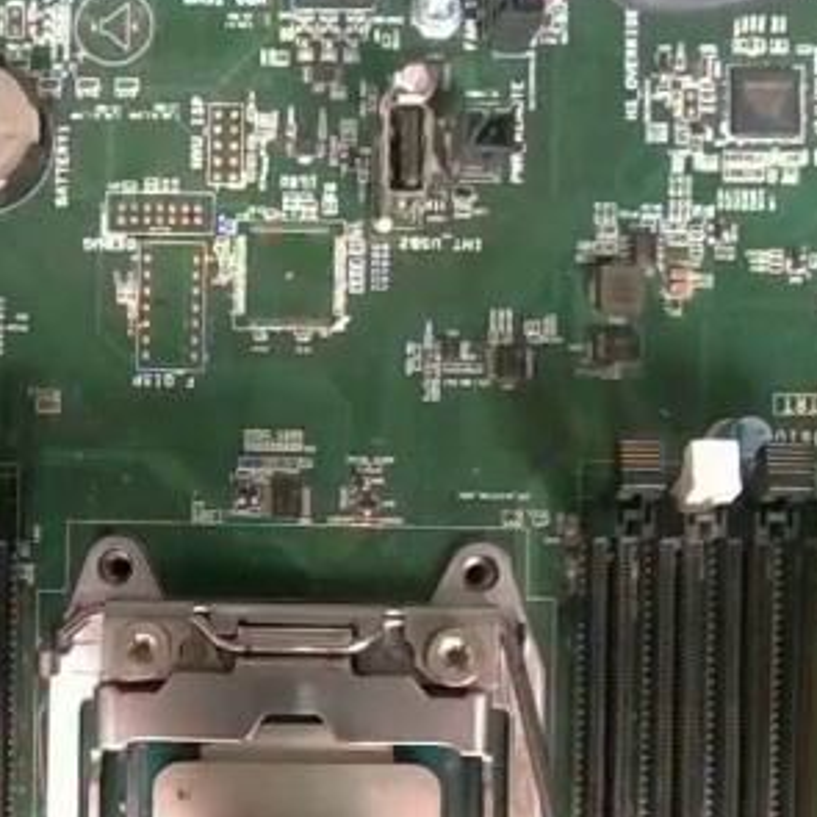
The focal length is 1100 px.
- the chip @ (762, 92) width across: 11 mm
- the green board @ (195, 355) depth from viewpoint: 171 mm
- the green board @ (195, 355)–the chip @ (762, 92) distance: 98 mm
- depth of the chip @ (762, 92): 170 mm
